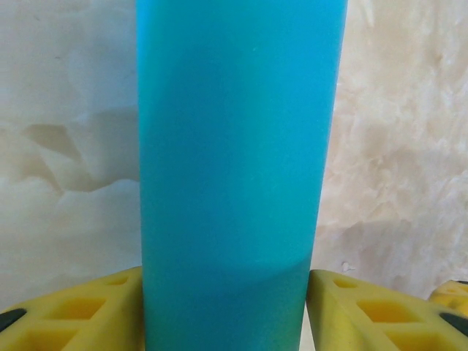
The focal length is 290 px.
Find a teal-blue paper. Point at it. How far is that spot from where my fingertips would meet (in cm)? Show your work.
Where the fingertips would meet: pixel (231, 282), depth ≈ 9.4 cm
Teal-blue paper: pixel (238, 74), depth ≈ 5.9 cm
Ahead = object depth - fingertip depth = 5.9 - 9.4 = -3.5 cm
Right of the fingertips ≈ 0.1 cm
Down from the fingertips ≈ -5.5 cm
Distance = √(ahead² + right² + down²) = √((-3.5)² + 0.1² + (-5.5)²) = 6.5 cm
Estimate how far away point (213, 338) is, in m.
0.074
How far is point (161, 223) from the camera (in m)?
0.069
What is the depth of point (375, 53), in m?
0.157
